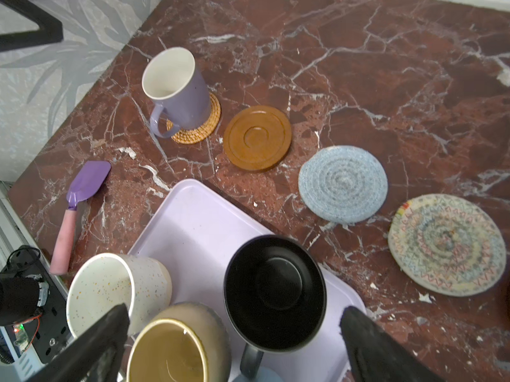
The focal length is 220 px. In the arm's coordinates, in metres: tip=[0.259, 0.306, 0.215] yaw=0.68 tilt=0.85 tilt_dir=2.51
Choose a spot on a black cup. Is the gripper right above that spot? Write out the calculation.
Black cup: at (274, 280)
Spot straight below the gripper: (273, 289)
Gap right in the image ≈ 0.002 m
Gap up in the image ≈ 0.009 m
Image right, in the arm's axes = (cos(yaw), sin(yaw)) = (cos(0.68), sin(0.68)) = (0.778, 0.629)
Image up, in the arm's axes = (-sin(yaw), cos(yaw)) = (-0.629, 0.778)
Move = gap right × image right + gap up × image up = 0.002 × (0.778, 0.629) + 0.009 × (-0.629, 0.778) = (-0.004, 0.008) m
Target = tip + move = (0.259, 0.306) + (-0.004, 0.008) = (0.255, 0.314) m
Length of the move = √((-0.004)² + 0.008²) = 0.009 m
Lined up (within 0.02 m)? 0.009 < 0.02, so yes
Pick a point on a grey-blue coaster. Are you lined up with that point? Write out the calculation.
Grey-blue coaster: at (342, 175)
Spot straight below the gripper: (273, 289)
Gap right in the image ≈ 0.103 m
Gap up in the image ≈ 0.134 m
Image right, in the arm's axes = (cos(yaw), sin(yaw)) = (cos(0.68), sin(0.68)) = (0.778, 0.629)
Image up, in the arm's axes = (-sin(yaw), cos(yaw)) = (-0.629, 0.778)
Move = gap right × image right + gap up × image up = 0.103 × (0.778, 0.629) + 0.134 × (-0.629, 0.778) = (-0.004, 0.169) m
Target = tip + move = (0.259, 0.306) + (-0.004, 0.169) = (0.255, 0.475) m
Length of the move = √((-0.004)² + 0.169²) = 0.169 m
Lined up (within 0.02 m)? 0.169 ≥ 0.02, so no
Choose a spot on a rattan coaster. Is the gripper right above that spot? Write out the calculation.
Rattan coaster: at (187, 137)
Spot straight below the gripper: (273, 289)
Gap right in the image ≈ -0.136 m
Gap up in the image ≈ 0.233 m
Image right, in the arm's axes = (cos(yaw), sin(yaw)) = (cos(0.68), sin(0.68)) = (0.778, 0.629)
Image up, in the arm's axes = (-sin(yaw), cos(yaw)) = (-0.629, 0.778)
Move = gap right × image right + gap up × image up = -0.136 × (0.778, 0.629) + 0.233 × (-0.629, 0.778) = (-0.252, 0.096) m
Target = tip + move = (0.259, 0.306) + (-0.252, 0.096) = (0.007, 0.402) m
Length of the move = √((-0.252)² + 0.096²) = 0.270 m
Lined up (within 0.02 m)? 0.270 ≥ 0.02, so no
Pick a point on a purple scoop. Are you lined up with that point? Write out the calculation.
Purple scoop: at (87, 182)
Spot straight below the gripper: (273, 289)
Gap right in the image ≈ -0.323 m
Gap up in the image ≈ 0.167 m
Image right, in the arm's axes = (cos(yaw), sin(yaw)) = (cos(0.68), sin(0.68)) = (0.778, 0.629)
Image up, in the arm's axes = (-sin(yaw), cos(yaw)) = (-0.629, 0.778)
Move = gap right × image right + gap up × image up = -0.323 × (0.778, 0.629) + 0.167 × (-0.629, 0.778) = (-0.356, -0.073) m
Target = tip + move = (0.259, 0.306) + (-0.356, -0.073) = (-0.097, 0.233) m
Length of the move = √((-0.356)² + (-0.073)²) = 0.363 m
Lined up (within 0.02 m)? 0.363 ≥ 0.02, so no
